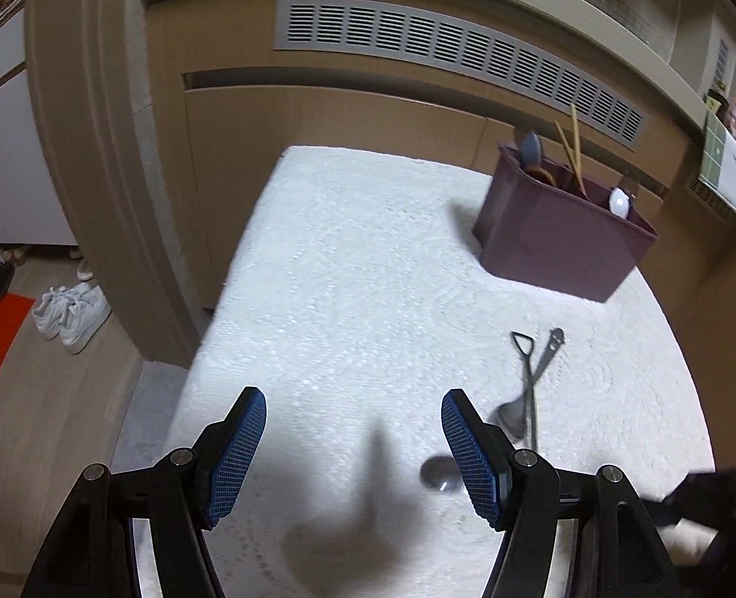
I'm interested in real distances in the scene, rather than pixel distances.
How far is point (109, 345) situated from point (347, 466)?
0.877 m

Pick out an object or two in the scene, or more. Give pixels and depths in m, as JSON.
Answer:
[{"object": "white-knobbed utensil", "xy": [619, 201], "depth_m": 0.261}, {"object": "white tablecloth", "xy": [351, 292], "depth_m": 0.248}]

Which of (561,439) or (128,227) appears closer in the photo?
(561,439)

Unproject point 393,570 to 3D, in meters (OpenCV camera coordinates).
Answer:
(0.015, 0.139, 0.122)

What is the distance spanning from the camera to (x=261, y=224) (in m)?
0.286

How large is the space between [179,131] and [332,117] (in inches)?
9.74

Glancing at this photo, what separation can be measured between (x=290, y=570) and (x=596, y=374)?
278mm

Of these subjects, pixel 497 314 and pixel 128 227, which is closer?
pixel 497 314

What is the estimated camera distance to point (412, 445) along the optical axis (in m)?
0.175

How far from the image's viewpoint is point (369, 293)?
9.83 inches

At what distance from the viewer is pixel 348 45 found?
0.321 meters

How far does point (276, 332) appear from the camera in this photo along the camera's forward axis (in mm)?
211

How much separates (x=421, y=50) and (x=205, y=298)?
2.187 feet

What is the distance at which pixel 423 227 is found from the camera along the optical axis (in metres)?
0.324

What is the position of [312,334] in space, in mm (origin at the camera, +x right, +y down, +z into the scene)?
(-38, 24, 216)

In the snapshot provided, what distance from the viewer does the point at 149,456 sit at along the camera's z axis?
537 mm

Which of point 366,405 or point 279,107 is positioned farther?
point 279,107

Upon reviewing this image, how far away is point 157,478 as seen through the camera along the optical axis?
5.9 cm
